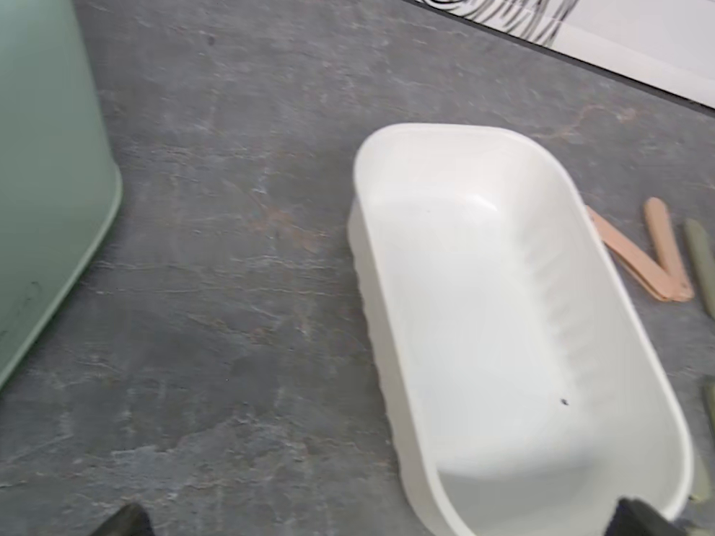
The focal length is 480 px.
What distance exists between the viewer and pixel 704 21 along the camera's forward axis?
0.537 metres

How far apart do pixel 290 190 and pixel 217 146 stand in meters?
0.059

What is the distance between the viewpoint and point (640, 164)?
0.479 m

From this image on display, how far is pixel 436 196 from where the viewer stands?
38.1 centimetres

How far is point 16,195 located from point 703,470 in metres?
0.433

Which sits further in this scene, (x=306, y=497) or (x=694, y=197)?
(x=694, y=197)

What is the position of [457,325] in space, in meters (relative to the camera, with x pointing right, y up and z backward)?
(0.070, -0.037, -0.335)

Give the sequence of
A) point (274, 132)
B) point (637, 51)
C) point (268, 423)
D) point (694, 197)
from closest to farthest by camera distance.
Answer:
point (268, 423) < point (274, 132) < point (694, 197) < point (637, 51)

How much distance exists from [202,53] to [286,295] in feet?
0.678

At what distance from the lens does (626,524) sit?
89mm

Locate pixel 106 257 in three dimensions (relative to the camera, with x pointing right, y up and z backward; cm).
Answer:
(-14.7, 0.6, -29.2)

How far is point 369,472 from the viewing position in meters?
0.275

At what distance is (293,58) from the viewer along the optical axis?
0.411 metres

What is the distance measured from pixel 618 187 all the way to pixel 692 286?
10.5cm

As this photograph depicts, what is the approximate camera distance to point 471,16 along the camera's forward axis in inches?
21.70

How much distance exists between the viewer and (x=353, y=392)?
29.4 cm

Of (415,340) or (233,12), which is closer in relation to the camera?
(415,340)

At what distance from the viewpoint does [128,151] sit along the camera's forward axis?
32.8cm

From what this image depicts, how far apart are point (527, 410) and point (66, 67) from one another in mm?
309

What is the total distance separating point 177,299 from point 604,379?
28.0cm

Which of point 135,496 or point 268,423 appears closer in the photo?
point 135,496

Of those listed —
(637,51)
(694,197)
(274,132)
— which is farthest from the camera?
(637,51)

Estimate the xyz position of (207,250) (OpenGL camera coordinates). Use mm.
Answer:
(-94, 11, -311)
